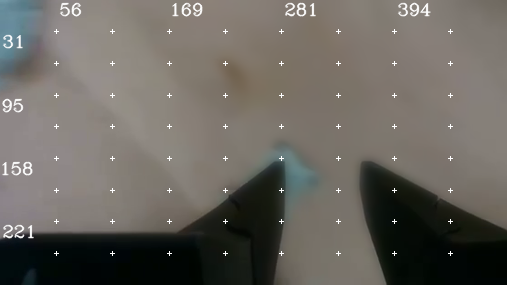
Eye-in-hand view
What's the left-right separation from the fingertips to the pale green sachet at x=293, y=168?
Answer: left by 1.1 centimeters
